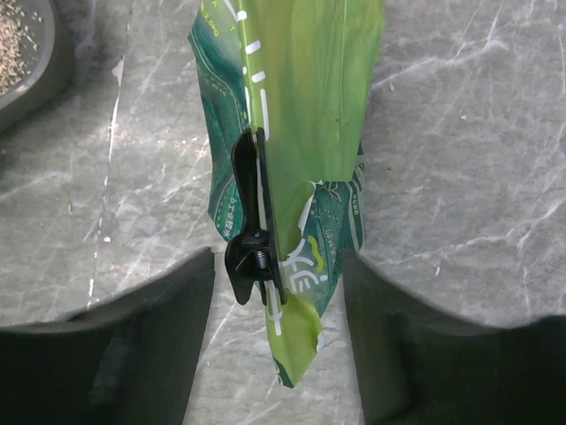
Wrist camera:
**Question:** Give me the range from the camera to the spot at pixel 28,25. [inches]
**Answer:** 12.5 inches

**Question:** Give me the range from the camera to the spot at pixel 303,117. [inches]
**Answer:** 7.2 inches

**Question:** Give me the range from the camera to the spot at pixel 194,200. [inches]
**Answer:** 13.3 inches

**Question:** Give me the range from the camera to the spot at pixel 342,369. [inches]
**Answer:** 13.9 inches

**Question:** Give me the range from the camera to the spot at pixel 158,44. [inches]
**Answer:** 12.9 inches

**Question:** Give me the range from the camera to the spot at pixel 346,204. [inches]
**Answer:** 9.8 inches

